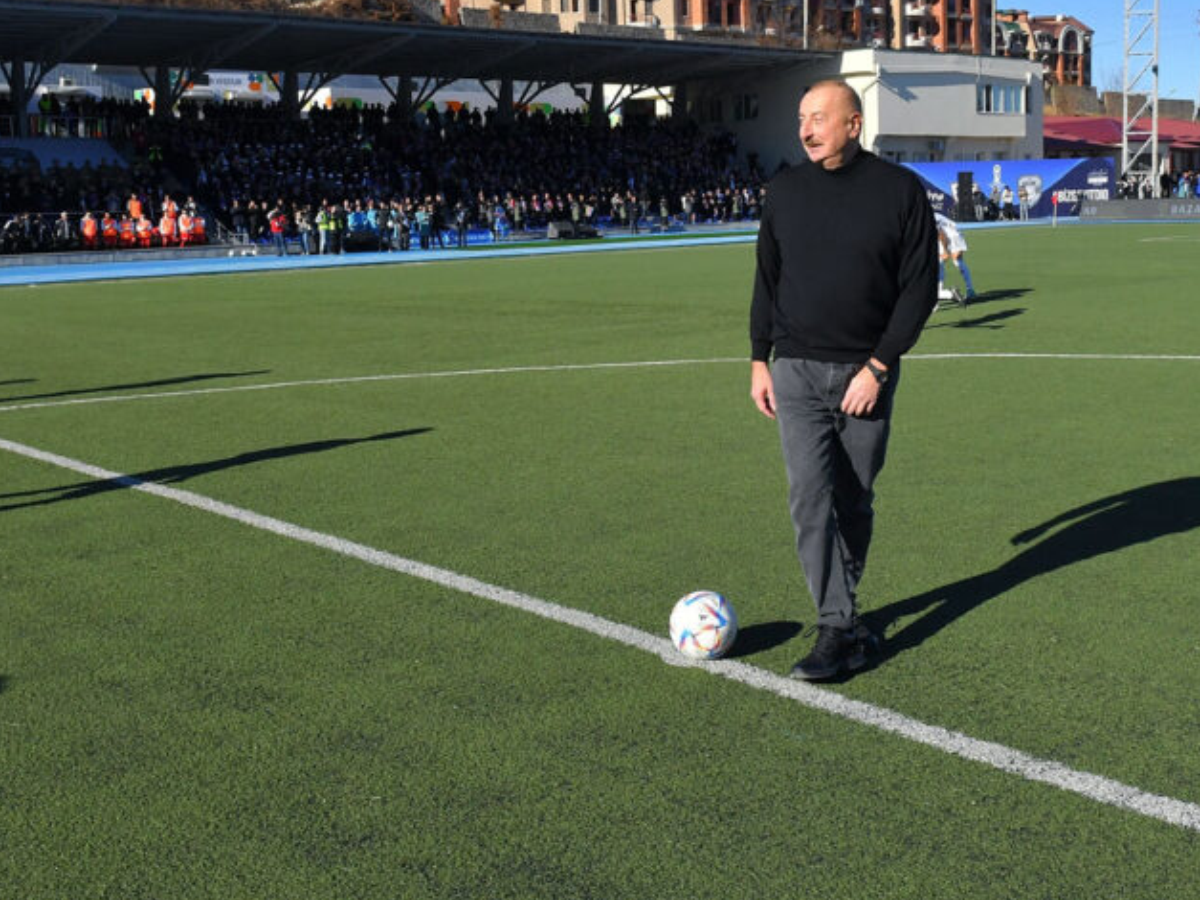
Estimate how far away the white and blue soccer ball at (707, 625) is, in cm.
479.7
